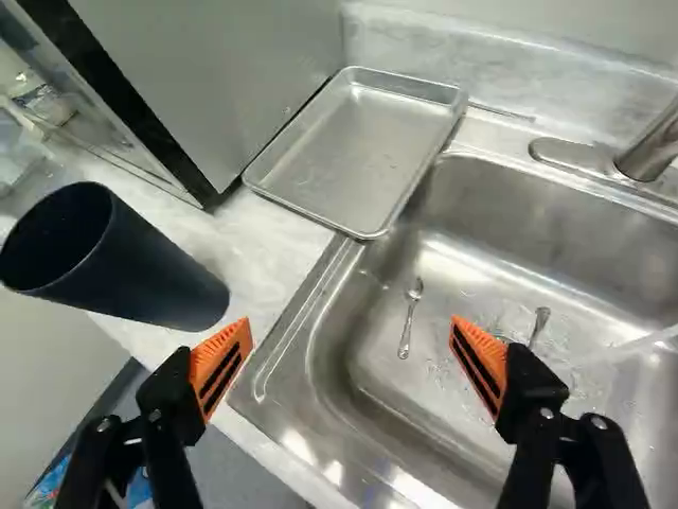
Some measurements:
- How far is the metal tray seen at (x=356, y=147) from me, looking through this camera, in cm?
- Around 41.0 cm.
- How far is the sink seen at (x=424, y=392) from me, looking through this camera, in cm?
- Around 44.5 cm.
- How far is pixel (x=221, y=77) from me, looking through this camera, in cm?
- Around 28.3 cm.
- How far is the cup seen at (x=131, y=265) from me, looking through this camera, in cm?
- Around 18.4 cm.
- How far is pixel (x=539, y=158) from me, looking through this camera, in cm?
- Around 36.8 cm.
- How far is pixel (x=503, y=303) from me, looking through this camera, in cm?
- Around 49.0 cm.
